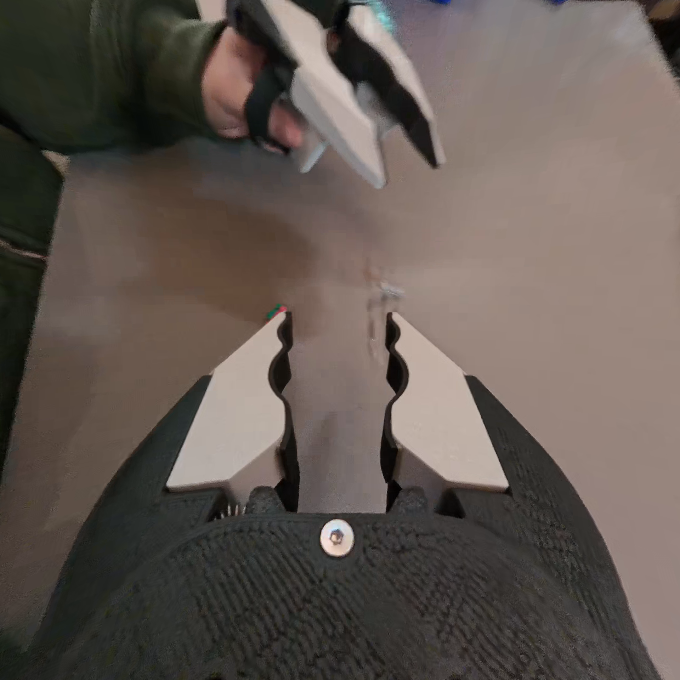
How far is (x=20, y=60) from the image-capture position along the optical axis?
0.19 meters

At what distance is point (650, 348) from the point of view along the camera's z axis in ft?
0.72

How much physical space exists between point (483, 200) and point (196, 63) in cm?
23.4

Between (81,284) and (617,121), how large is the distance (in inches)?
19.43

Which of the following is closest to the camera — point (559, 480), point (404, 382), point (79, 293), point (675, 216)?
point (559, 480)

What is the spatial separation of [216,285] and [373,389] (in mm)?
139

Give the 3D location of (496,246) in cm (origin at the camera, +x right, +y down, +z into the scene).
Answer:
(12.9, -7.7, 23.5)

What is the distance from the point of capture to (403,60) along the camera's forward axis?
16.9 centimetres

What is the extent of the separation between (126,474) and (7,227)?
0.851 ft

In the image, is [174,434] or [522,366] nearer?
[174,434]

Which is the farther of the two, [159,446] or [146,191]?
[146,191]

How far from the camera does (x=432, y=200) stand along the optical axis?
24.4 cm

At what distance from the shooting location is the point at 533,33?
303 mm

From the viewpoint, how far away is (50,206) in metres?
0.23

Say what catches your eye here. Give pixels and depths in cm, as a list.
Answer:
- fork [380,305]: 21.8 cm

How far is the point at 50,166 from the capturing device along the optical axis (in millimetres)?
240

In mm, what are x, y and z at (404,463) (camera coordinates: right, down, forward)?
(16, 30, 70)

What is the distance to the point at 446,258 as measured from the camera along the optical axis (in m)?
0.23
